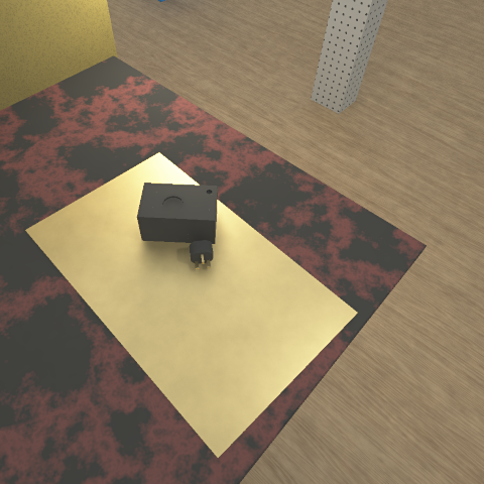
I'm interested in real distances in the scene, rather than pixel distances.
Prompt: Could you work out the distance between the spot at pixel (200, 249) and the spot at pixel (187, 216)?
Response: Roughly 6.5 cm.

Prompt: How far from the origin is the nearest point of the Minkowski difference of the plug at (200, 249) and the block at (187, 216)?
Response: Roughly 1.7 cm.

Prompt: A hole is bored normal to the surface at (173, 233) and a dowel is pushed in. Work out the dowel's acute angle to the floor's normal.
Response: Roughly 90°.

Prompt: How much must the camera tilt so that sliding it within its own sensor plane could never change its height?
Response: Roughly 37°.

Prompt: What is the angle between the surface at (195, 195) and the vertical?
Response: Roughly 90°.

